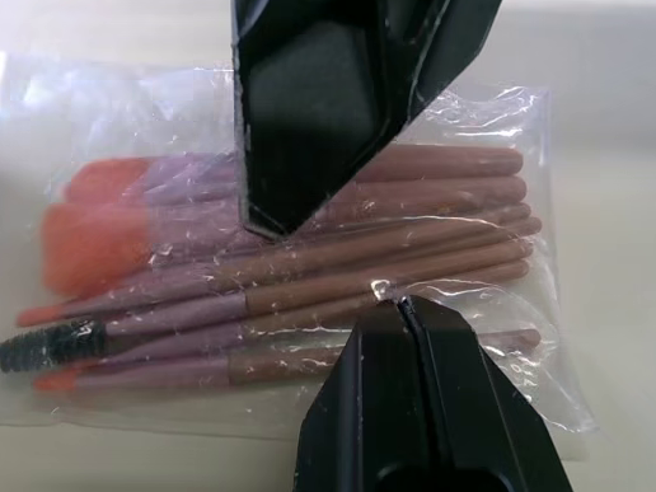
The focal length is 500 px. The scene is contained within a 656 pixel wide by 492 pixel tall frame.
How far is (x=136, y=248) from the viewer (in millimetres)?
107

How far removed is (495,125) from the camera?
0.14m

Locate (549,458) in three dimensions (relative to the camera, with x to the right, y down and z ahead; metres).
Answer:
(0.027, 0.026, 0.058)

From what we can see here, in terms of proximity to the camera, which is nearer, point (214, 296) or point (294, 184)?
point (294, 184)

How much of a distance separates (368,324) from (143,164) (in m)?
0.07

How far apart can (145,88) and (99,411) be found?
0.10 meters

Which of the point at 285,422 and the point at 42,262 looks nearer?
the point at 285,422

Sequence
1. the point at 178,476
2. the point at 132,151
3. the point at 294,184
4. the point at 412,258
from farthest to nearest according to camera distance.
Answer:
the point at 132,151 > the point at 412,258 > the point at 178,476 > the point at 294,184

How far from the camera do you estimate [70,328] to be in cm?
10.2

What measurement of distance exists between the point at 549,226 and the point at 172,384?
89mm

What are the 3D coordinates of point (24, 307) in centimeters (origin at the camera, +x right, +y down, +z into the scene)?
(-6.5, 1.3, 10.9)

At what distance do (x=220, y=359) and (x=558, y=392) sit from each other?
6.5cm

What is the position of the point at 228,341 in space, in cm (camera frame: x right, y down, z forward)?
(-2.0, 1.9, 10.0)

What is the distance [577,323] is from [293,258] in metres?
0.06

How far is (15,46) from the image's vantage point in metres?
0.16

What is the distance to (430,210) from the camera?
11.3 cm

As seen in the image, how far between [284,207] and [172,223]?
0.05 meters

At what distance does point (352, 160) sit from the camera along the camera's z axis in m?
0.06

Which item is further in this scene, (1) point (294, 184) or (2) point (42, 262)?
(2) point (42, 262)

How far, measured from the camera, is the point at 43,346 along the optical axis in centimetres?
10.1

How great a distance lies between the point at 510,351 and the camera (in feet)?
0.32

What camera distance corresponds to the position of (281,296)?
4.06 inches

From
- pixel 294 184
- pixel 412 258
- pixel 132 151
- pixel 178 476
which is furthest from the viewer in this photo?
pixel 132 151
